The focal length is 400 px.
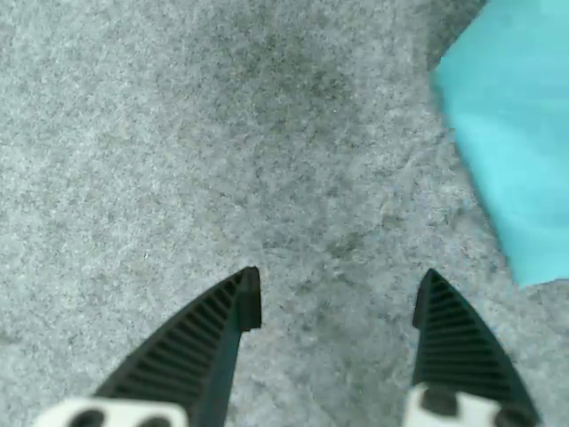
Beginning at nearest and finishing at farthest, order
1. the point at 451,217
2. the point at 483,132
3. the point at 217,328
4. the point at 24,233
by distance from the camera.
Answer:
the point at 217,328 < the point at 483,132 < the point at 451,217 < the point at 24,233

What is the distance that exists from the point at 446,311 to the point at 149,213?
16.6 centimetres

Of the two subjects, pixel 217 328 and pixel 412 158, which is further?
pixel 412 158

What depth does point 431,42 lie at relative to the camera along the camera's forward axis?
0.648 ft

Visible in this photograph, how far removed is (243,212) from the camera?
217 millimetres

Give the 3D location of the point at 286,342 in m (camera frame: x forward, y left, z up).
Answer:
(0.222, -0.002, -0.071)

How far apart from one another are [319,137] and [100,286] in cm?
14.9

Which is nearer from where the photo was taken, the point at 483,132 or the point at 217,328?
the point at 217,328

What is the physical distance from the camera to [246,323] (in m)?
0.122

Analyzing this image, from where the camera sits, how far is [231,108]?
212 mm

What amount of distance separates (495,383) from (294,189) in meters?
0.144

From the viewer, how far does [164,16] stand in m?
0.210

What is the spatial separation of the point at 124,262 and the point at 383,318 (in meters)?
0.147

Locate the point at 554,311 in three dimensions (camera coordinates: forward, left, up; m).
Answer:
(0.206, -0.139, -0.050)

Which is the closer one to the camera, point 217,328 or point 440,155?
point 217,328

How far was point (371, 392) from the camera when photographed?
0.723 ft

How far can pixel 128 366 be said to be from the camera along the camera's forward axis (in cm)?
8.8

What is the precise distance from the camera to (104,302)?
0.231 m

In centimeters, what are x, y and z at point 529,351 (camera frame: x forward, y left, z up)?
(21.0, -12.9, -7.2)

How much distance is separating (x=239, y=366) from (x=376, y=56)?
7.13 inches

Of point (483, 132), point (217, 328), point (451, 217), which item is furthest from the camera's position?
point (451, 217)

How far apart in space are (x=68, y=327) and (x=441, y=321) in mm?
215

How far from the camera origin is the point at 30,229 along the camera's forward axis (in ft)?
0.758
